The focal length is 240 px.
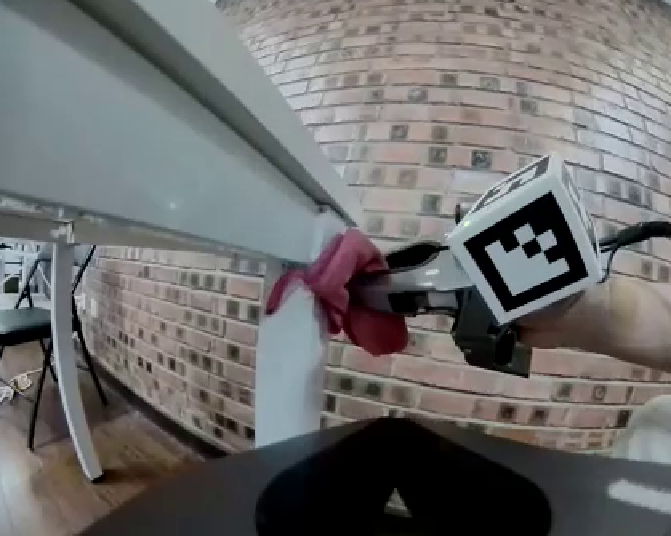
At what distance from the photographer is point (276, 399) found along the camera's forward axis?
18.8 centimetres

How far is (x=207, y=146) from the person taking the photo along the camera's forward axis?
90mm

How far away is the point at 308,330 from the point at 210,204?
118 millimetres

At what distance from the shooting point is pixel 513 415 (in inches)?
14.24

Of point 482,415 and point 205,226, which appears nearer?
point 205,226

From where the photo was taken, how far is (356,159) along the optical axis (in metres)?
0.566

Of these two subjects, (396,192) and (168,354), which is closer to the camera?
(396,192)

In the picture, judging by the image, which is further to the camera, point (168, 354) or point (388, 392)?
point (168, 354)

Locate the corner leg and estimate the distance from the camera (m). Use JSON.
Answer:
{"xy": [287, 378], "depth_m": 0.186}

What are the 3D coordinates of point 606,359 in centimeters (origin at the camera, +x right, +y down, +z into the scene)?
(57.0, 18.1, 29.2)

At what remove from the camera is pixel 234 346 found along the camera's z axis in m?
0.648

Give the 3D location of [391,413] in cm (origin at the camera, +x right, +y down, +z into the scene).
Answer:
(11.4, 32.3, 46.6)

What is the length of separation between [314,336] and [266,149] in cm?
13.7

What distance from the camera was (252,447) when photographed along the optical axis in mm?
605

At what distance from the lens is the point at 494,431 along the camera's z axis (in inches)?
14.64

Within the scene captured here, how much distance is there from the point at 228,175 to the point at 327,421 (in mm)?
583

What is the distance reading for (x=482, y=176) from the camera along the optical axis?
448mm

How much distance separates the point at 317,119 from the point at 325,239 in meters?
0.573
